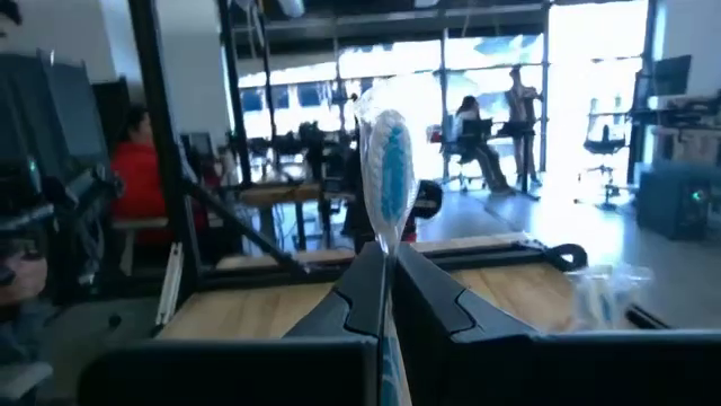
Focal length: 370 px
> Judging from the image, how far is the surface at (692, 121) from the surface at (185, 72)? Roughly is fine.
4.5 meters or so.
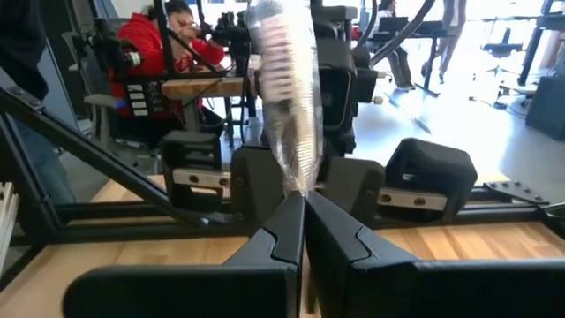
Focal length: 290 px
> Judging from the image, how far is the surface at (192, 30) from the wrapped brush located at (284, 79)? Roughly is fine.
1.6 meters or so.
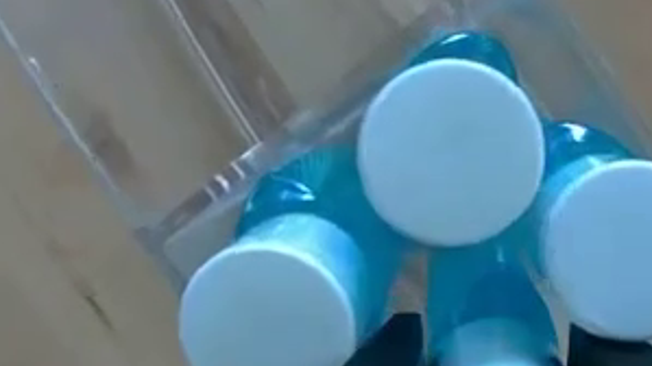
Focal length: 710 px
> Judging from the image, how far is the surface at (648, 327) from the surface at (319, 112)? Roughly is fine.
0.1 meters or so.
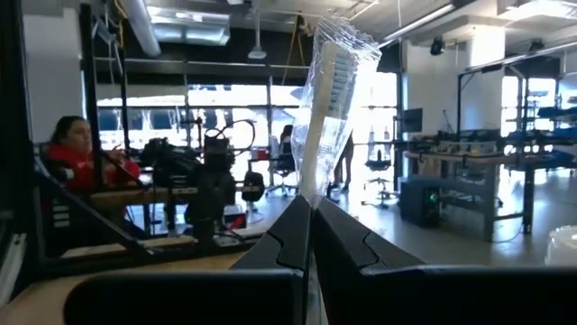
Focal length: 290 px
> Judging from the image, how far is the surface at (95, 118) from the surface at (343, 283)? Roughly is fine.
2.0 meters or so.
